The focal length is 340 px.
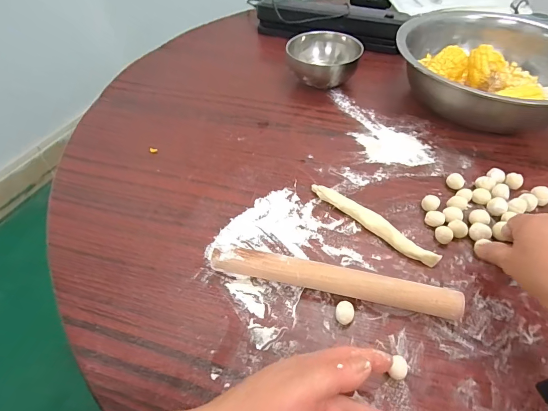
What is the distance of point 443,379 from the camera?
0.295 metres

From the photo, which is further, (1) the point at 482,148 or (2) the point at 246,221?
(1) the point at 482,148

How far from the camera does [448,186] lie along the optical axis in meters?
0.449

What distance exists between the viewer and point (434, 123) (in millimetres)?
552

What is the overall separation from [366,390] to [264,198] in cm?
24.9

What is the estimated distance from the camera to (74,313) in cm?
35.5

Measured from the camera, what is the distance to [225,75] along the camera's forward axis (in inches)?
27.54

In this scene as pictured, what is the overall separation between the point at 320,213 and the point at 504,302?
0.726 ft

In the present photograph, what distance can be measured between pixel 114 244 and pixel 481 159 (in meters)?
0.513

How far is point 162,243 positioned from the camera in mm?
414

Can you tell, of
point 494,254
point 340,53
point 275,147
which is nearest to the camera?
point 494,254

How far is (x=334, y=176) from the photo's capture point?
0.471 metres

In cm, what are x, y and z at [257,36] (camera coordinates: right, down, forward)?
(-3.9, -41.6, 84.2)

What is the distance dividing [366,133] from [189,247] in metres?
0.323

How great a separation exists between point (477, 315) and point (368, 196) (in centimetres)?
18.6

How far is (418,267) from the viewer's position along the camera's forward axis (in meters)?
0.370

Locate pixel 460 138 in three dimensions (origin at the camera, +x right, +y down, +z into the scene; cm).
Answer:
(29.5, -10.6, 51.8)

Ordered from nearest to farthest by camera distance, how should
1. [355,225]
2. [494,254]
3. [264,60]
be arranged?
1. [494,254]
2. [355,225]
3. [264,60]

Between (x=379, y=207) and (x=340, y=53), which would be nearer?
(x=379, y=207)

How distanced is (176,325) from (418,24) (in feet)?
1.974

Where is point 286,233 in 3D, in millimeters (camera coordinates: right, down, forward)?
(15, 34, 409)

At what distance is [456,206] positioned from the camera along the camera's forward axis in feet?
1.348

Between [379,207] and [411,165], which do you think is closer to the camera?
[379,207]
